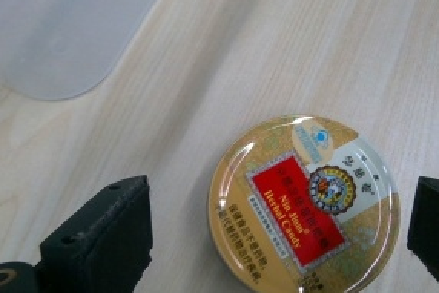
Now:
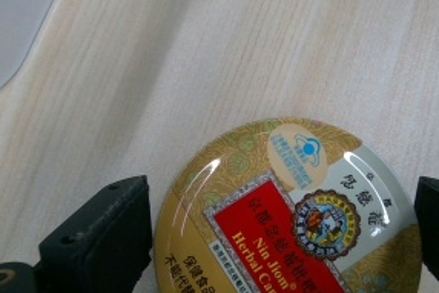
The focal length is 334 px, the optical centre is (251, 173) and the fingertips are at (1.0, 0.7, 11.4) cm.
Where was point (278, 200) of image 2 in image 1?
[298, 170]
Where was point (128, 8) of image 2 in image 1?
[190, 37]
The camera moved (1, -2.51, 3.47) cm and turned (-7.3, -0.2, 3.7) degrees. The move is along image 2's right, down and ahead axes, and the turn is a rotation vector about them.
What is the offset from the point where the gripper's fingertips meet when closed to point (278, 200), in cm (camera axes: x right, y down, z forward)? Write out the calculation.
In image 1: (298, 170)
Lens distortion: small
Without the rotation = (298, 170) rotated by (7.3, 0.2, -3.7) degrees = (298, 124)
Parallax in y = 124 - 200 = -76 px
Pixels from centre = 124 - 173 = -49 px
Depth = (focal length * move down - pixels from centre * move ahead) / parallax = (334 * (-2.51) - (-49) * 3.47) / (-76) = (-838.34 - (-170.03)) / (-76) = -668.31 / (-76) = 8.8 cm
Right of the camera = (x - centre x) * depth / focal length = (278 - 251) * 8.8 / 334 = 0.7 cm
Down from the camera = (y - centre y) * depth / focal length = (200 - 173) * 8.8 / 334 = 0.7 cm
Offset = (right, down, depth) - fingertips = (0.7, 0.7, 8.8) - (1.0, 0.7, 11.4) = (-0.3, 0.0, -2.6) cm
Between the fingers? yes
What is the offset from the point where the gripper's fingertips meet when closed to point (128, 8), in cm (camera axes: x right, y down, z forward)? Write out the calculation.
In image 1: (190, 37)
Lens distortion: small
Without the rotation = (190, 37) rotated by (7.3, 0.2, -3.7) degrees = (177, -11)
Parallax in x = 177 - 128 = 49 px
Pixels from centre = 177 - 251 = -74 px
Depth = (focal length * move right - pixels from centre * move ahead) / parallax = (334 * 1 - (-74) * 3.47) / 49 = (334 - (-256.78)) / 49 = 590.78 / 49 = 12.1 cm
Right of the camera = (x - centre x) * depth / focal length = (128 - 251) * 12.1 / 334 = -4.5 cm
Down from the camera = (y - centre y) * depth / focal length = (8 - 173) * 12.1 / 334 = -6.0 cm
Offset = (right, down, depth) - fingertips = (-4.5, -6.0, 12.1) - (1.0, 0.7, 11.4) = (-5.5, -6.7, 0.7) cm
Between the fingers? no
